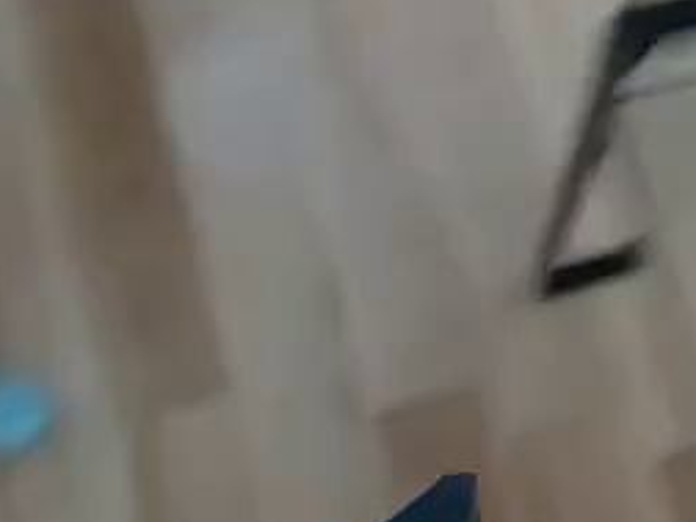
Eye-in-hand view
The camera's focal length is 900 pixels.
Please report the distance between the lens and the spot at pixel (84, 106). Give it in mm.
366 mm

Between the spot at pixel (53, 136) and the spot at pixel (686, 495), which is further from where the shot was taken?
the spot at pixel (53, 136)

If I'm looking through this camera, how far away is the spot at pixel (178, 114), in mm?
362 mm

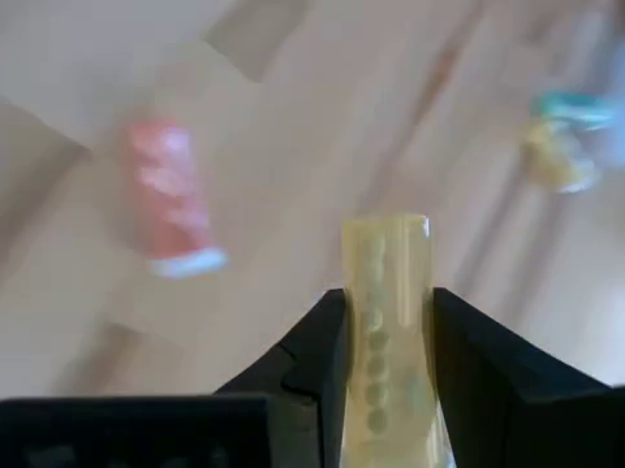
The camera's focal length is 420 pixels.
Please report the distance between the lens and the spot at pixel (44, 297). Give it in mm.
180 mm

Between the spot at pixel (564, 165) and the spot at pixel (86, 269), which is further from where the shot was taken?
the spot at pixel (564, 165)

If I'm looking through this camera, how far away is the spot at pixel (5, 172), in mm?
171 mm

